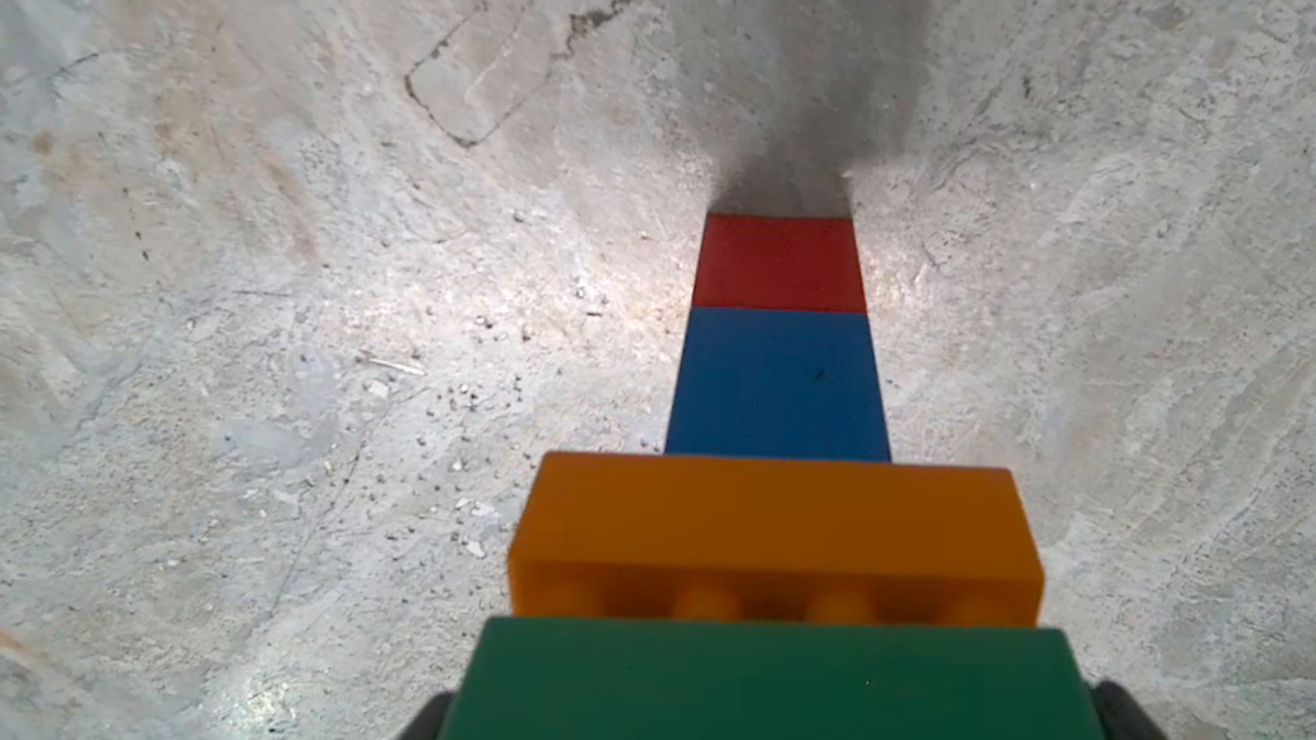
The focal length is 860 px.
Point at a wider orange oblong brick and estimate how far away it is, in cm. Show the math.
Position in the image: (650, 536)
Endpoints: (517, 534), (1033, 543)
Size in pixels = sqrt((1033 - 517)**2 + (543 - 534)**2) = 516 px
Physical size ~ 6.2 cm
Depth = focal length * physical size / size in pixels = 860 * 6.2 / 516 = 10.3 cm
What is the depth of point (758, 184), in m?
0.184
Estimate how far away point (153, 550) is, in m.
0.227
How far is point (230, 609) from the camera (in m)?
0.235
